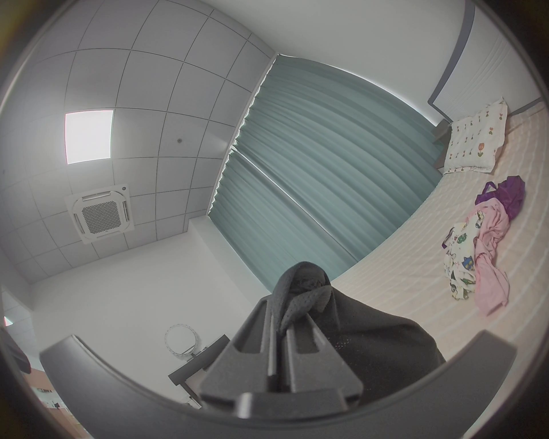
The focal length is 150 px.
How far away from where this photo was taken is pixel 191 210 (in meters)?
2.74

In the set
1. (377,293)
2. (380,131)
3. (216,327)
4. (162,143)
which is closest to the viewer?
(377,293)

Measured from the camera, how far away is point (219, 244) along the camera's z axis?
2.85 meters

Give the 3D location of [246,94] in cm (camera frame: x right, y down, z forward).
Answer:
(-41.1, -187.8, 177.7)

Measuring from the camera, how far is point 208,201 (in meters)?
2.96

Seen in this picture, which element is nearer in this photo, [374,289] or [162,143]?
[374,289]

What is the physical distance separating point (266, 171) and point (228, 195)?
966 mm

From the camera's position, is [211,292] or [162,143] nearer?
[162,143]

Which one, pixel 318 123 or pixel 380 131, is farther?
pixel 318 123

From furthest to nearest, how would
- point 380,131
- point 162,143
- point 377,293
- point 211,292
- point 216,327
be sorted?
point 211,292 → point 216,327 → point 162,143 → point 380,131 → point 377,293

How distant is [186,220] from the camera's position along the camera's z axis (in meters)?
2.82

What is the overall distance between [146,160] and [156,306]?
2.12 m

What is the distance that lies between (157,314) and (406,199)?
11.645 ft

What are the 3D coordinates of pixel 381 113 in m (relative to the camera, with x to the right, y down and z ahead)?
(1.123, -1.109, 1.120)

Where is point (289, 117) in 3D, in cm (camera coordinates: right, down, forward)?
(20.3, -133.2, 168.1)

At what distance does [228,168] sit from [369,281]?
2.58m

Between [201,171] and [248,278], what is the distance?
2.09m

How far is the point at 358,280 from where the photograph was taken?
3.289ft

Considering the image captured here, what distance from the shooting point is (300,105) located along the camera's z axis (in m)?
1.56

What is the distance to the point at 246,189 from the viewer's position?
2371 millimetres

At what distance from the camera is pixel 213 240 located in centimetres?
282.0

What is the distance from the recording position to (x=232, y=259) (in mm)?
2739

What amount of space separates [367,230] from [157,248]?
3424 millimetres
